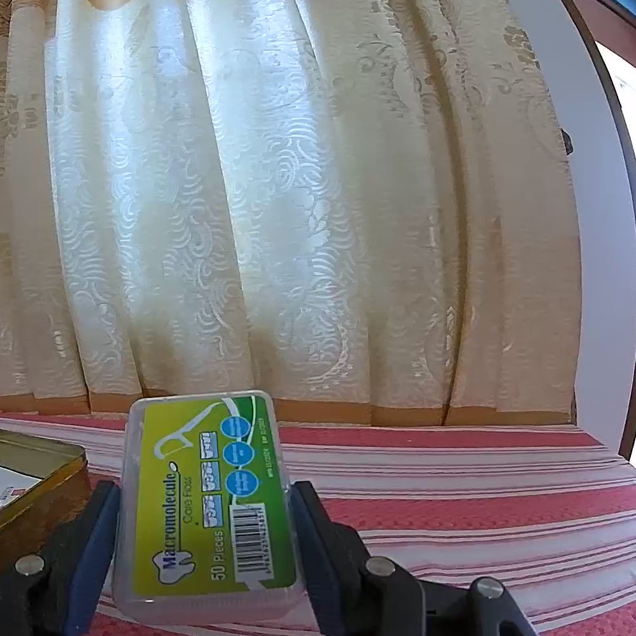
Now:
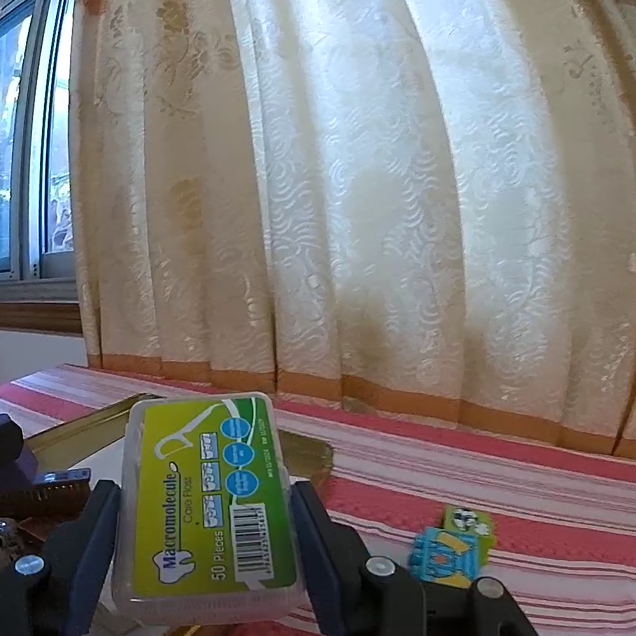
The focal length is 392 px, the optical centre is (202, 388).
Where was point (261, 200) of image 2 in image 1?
[57, 243]
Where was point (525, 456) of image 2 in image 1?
[326, 440]
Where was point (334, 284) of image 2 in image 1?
[128, 309]
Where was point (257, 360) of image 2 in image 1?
[68, 386]
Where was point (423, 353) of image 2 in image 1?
[206, 359]
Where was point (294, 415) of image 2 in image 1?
[107, 431]
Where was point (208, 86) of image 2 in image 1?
[16, 145]
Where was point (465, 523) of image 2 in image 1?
hidden
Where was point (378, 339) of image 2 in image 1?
[168, 353]
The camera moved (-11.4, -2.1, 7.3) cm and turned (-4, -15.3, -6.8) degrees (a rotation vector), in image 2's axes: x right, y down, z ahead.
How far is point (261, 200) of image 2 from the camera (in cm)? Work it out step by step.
In image 1: (57, 243)
Lens distortion: too large to triangulate
Depth ≈ 44.4 cm
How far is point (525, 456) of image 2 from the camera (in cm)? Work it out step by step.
In image 1: (326, 440)
Lens distortion: too large to triangulate
Depth ≈ 33.2 cm
